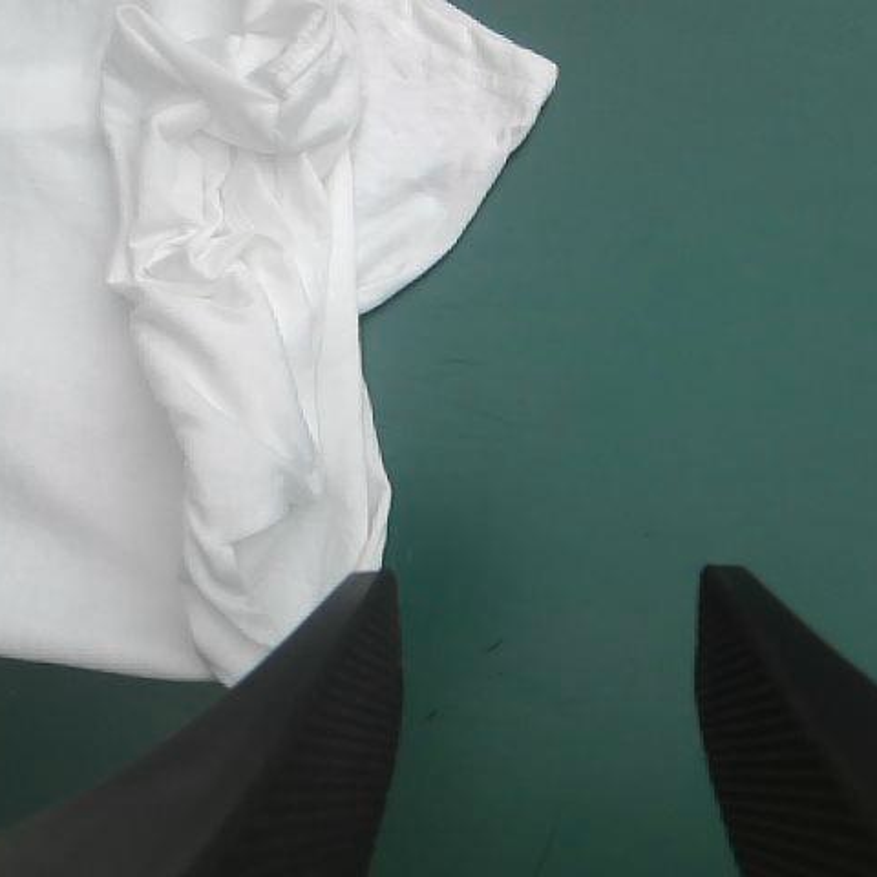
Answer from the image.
**How far to the left or right of where the gripper is pointing is the T-shirt @ (x=57, y=421)?**
left 0.162 m

**Estimate how much forward motion is left before the fingertips draw even with the T-shirt @ (x=57, y=421).**
0.182 m

